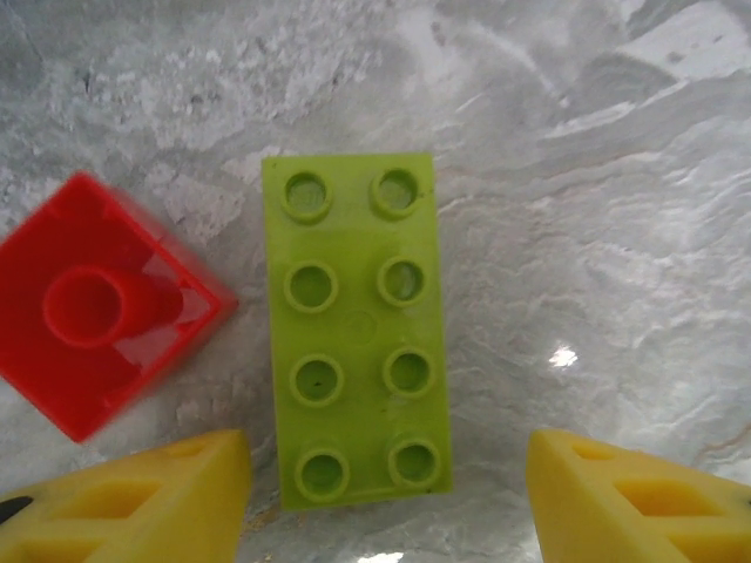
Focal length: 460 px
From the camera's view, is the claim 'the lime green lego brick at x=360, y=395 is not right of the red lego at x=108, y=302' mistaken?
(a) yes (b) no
(a) yes
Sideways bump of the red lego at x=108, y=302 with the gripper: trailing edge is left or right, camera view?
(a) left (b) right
(b) right
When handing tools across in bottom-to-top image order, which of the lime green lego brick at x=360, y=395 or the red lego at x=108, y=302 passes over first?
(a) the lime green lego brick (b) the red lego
(a) the lime green lego brick
